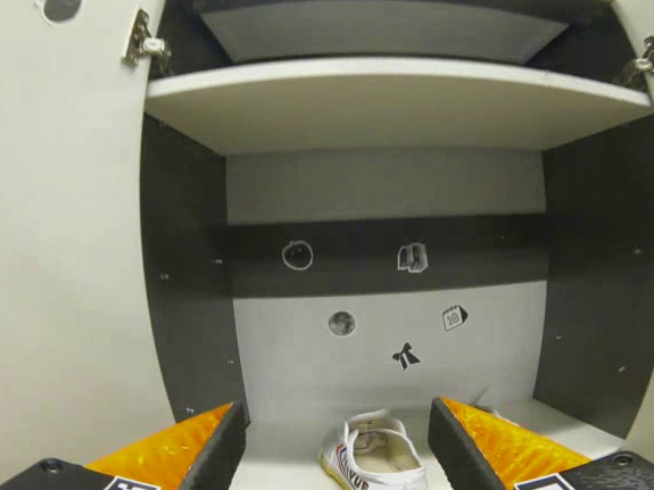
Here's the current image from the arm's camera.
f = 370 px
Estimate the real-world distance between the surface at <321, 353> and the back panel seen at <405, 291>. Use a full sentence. The real-world distance between the surface at <321, 353> and the back panel seen at <405, 291> is approximately 15.9 cm.
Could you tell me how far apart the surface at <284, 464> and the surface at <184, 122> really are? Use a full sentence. The 3D distance between the surface at <284, 464> and the surface at <184, 122> comes to 45.4 cm.
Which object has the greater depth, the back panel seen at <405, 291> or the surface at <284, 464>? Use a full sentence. Given the back panel seen at <405, 291> and the surface at <284, 464>, the farther one from the lens is the back panel seen at <405, 291>.
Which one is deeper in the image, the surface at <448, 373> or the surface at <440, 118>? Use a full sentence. Comparing the surface at <440, 118> with the surface at <448, 373>, the object at greater depth is the surface at <448, 373>.
